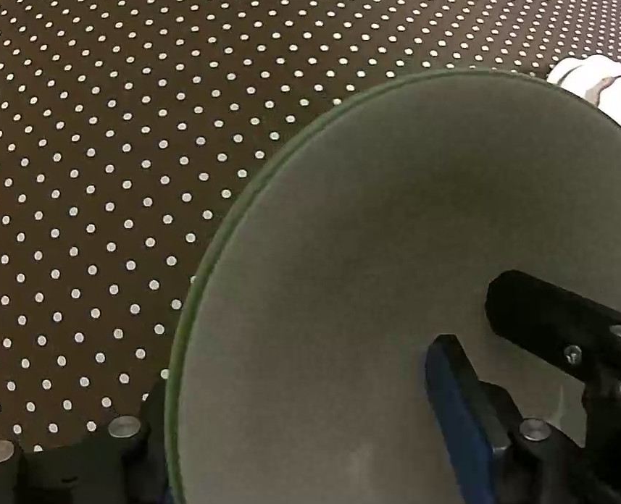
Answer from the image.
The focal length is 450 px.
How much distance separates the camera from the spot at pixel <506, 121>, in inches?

~3.4in

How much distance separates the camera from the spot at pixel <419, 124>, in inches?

~3.3in

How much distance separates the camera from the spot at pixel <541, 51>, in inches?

~9.9in

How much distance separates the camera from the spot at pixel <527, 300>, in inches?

~4.0in

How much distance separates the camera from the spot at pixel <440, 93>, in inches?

~3.1in

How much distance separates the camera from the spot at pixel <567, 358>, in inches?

~3.4in

